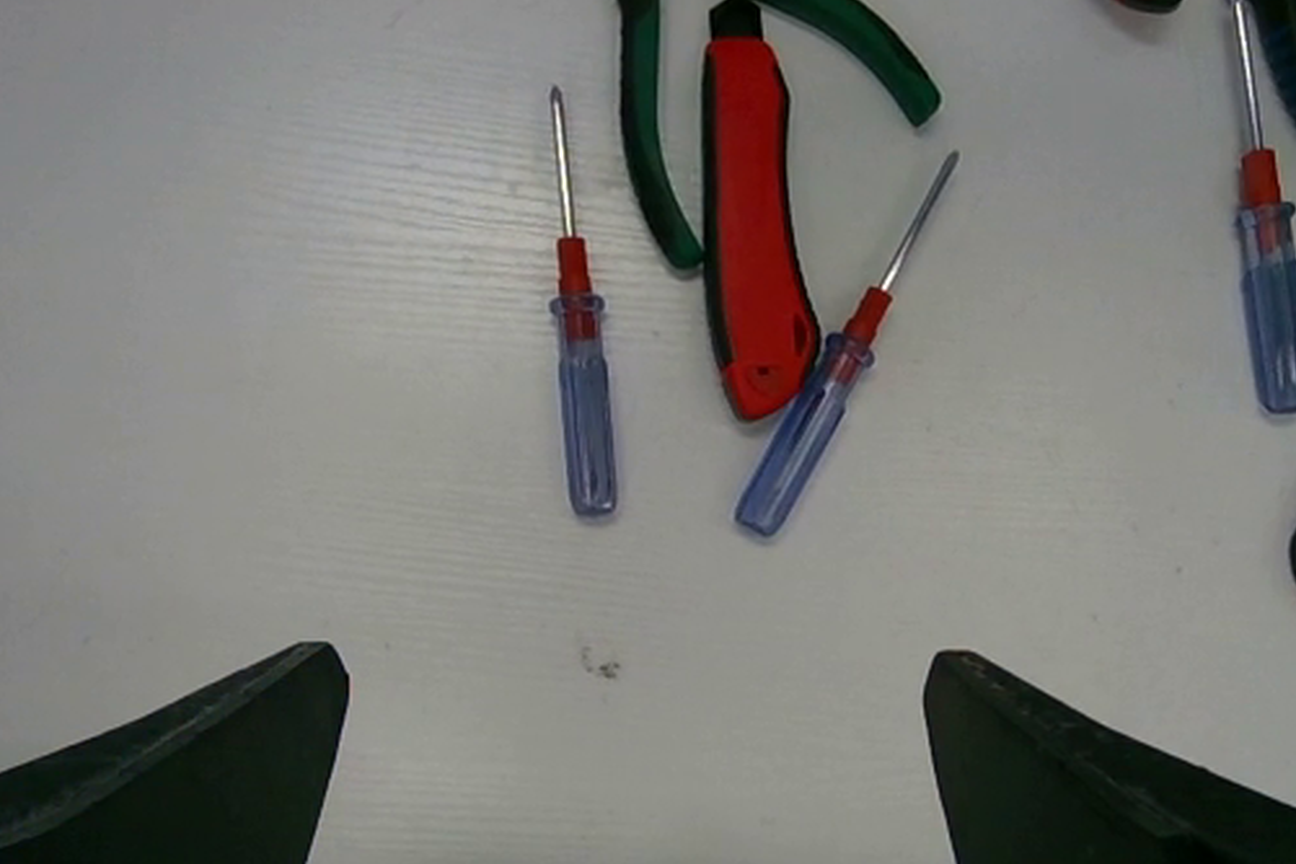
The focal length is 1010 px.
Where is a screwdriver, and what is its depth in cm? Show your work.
Location: (816, 415)
Opposite edges: (753, 528), (956, 153)
Span in pixels = sqrt((956 - 753)**2 + (528 - 153)**2) = 426 px
Actual span ~ 16.5 cm
Depth = focal length * actual span / span in pixels = 1010 * 16.5 / 426 = 39.1 cm
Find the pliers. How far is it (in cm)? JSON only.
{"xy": [891, 60], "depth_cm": 37.5}
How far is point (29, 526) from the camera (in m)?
0.367
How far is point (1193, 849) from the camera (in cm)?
7.5
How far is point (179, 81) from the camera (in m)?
0.365
